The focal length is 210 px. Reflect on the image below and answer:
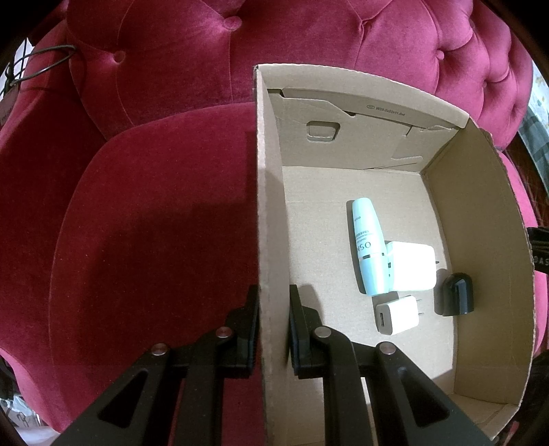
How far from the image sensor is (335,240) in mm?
187

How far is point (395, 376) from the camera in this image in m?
0.05

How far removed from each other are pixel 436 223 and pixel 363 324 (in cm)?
15.1

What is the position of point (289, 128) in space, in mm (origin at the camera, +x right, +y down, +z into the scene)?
(16, -94, 166)

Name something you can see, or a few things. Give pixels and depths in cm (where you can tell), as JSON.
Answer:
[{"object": "wire hanger", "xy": [45, 63]}, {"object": "black adapter", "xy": [455, 298]}, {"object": "large white charger", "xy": [413, 266], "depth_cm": 15.0}, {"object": "small white USB charger", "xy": [398, 315], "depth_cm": 13.8}, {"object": "open cardboard box", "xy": [271, 206]}, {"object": "pale blue tube", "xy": [368, 247], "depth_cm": 16.3}]

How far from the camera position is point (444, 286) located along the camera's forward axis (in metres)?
0.16

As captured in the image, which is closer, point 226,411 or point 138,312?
point 226,411

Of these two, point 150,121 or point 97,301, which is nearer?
point 97,301

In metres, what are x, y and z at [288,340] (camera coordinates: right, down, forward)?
(0.008, 0.046, 0.086)

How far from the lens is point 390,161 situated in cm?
20.1

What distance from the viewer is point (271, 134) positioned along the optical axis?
10.6 centimetres

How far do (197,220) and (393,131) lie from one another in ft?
0.69

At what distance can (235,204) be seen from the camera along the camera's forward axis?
0.20 meters

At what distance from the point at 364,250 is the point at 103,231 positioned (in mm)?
279

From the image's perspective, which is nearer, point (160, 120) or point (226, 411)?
point (226, 411)

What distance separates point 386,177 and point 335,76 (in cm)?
14.0

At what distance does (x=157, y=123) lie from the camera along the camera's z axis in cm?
26.7

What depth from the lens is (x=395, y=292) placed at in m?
0.17
